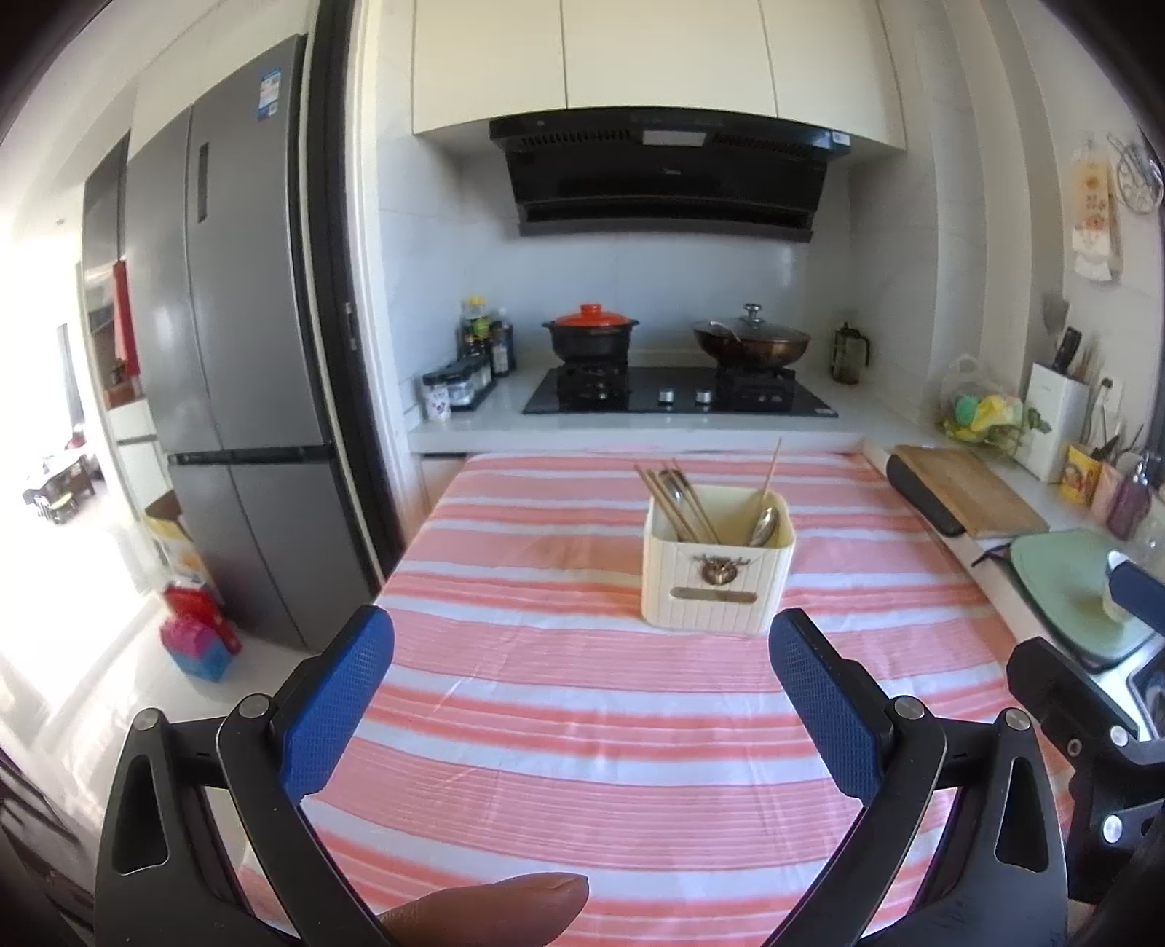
To pick up the red-lidded pot @ (x=592, y=333), how wide is it across? [cm] Number only. 19.8
Estimate the real-world distance between the fridge @ (x=228, y=340) and the red-lidded pot @ (x=592, y=333). [cm] Number only. 92.4
What's the depth to the cream utensil holder @ (x=697, y=586)? [cm] Number only. 45.7
